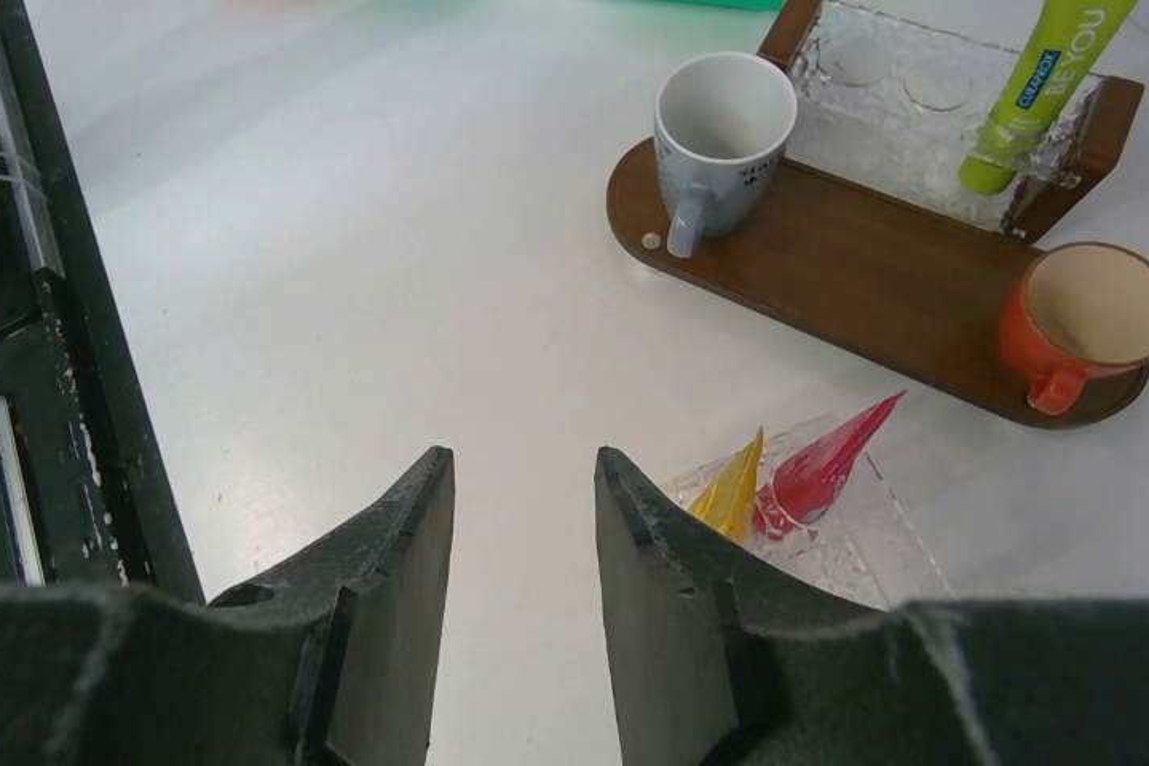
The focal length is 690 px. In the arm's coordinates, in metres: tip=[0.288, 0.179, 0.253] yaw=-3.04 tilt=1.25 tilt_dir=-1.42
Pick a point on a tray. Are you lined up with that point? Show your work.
Tray: pixel (886, 278)
Spot straight below the gripper: (593, 567)
Error right in the image ≈ 0.174 m
Error up in the image ≈ 0.154 m
Image right, in the arm's axes = (cos(yaw), sin(yaw)) = (cos(-3.04), sin(-3.04)) = (-0.995, -0.101)
Image up, in the arm's axes = (-sin(yaw), cos(yaw)) = (0.101, -0.995)
Move = error right × image right + error up × image up = 0.174 × (-0.995, -0.101) + 0.154 × (0.101, -0.995) = (-0.158, -0.171) m
New position = tip + move = (0.288, 0.179) + (-0.158, -0.171) = (0.130, 0.008) m
Length of the move = √((-0.158)² + (-0.171)²) = 0.233 m
Lined up (within 0.02 m)? 0.233 ≥ 0.02, so no
